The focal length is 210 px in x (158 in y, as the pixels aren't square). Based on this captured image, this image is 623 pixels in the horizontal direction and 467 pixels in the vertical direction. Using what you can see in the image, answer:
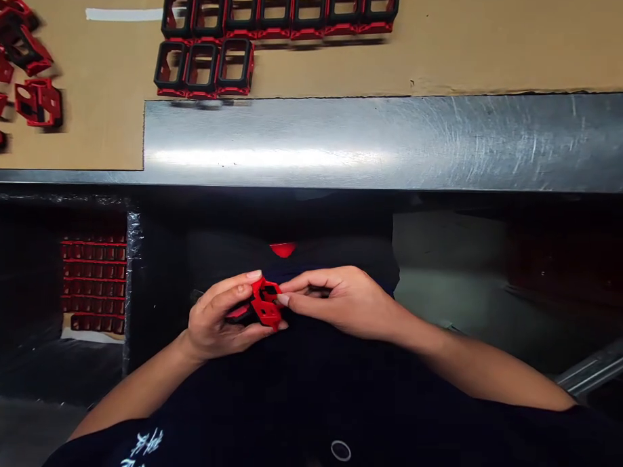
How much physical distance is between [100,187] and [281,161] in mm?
316

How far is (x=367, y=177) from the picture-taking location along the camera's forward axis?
24.4 centimetres

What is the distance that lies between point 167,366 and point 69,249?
57.3cm

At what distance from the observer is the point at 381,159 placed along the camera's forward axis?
243 mm

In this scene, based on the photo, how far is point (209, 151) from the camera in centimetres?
21.3

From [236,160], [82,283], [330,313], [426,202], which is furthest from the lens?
[426,202]

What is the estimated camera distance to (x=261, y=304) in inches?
7.53

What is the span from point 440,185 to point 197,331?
1.022 ft

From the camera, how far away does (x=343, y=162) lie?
0.237m

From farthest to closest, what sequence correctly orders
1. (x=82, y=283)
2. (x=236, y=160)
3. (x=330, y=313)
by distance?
(x=82, y=283) > (x=236, y=160) > (x=330, y=313)

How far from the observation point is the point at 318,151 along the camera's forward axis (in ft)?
0.759

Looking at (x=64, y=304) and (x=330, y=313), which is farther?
(x=64, y=304)

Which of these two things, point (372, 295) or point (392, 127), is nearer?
point (372, 295)

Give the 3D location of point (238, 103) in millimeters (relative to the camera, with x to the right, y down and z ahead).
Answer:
(-76, -186, 214)

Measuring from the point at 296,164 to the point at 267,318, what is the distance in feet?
0.678

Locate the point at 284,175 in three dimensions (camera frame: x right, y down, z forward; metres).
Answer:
(-0.029, -0.084, 0.230)

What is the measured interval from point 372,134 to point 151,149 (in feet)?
0.785

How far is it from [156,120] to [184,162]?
6.9 centimetres

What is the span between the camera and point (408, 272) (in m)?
1.216

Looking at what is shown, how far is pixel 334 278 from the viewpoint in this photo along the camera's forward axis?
0.700 feet

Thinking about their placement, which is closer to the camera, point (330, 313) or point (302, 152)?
point (330, 313)

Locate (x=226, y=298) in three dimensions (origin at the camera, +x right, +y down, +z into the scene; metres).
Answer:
(-0.073, 0.076, 0.177)

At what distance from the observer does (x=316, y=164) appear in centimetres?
23.2
